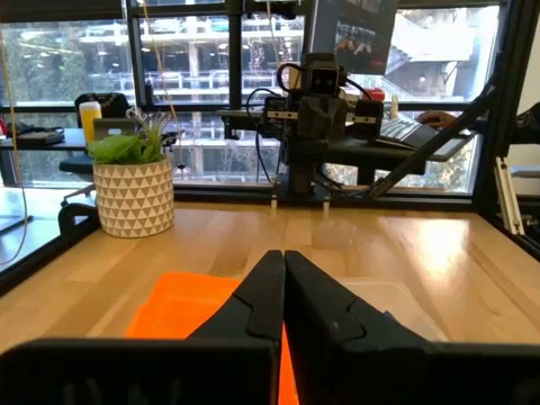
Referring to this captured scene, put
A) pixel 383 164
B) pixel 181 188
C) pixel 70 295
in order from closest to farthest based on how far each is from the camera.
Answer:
pixel 70 295, pixel 181 188, pixel 383 164

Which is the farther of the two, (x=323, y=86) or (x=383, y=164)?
(x=383, y=164)

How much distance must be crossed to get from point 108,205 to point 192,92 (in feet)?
8.37

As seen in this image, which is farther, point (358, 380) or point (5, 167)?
point (5, 167)

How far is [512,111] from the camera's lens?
0.70 meters

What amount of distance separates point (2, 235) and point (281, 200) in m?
2.92

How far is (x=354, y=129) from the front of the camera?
2.001ft

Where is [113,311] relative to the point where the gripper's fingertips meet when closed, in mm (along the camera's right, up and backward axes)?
(-189, -108, -307)

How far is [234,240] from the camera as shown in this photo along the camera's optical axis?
2.016 ft

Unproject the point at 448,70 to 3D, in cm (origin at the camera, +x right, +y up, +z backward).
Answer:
(134.5, 100.0, -282.1)

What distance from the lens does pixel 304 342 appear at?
3.12 inches

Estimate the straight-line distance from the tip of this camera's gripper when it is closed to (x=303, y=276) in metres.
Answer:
0.02

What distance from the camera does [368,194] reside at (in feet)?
2.55

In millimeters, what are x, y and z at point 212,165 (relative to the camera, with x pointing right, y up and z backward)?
(-499, 312, -3103)

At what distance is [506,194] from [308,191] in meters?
0.36

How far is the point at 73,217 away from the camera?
25.95 inches

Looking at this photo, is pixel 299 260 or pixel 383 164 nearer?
pixel 299 260

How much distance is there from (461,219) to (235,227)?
434 millimetres

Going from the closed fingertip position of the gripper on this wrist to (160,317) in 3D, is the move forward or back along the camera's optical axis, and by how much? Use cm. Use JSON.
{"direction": "forward", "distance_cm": 25.6}

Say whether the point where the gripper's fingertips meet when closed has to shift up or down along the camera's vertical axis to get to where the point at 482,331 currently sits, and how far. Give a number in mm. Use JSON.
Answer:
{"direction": "down", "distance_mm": 117}

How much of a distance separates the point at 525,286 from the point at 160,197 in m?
0.55

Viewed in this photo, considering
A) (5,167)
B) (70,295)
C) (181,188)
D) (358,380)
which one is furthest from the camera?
(5,167)

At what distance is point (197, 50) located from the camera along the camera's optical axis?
2840 millimetres

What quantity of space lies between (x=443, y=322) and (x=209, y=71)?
111.20 inches

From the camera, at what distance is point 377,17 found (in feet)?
4.14

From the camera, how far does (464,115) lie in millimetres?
716

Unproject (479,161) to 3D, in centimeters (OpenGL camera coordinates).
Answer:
(41.3, 8.1, -73.8)
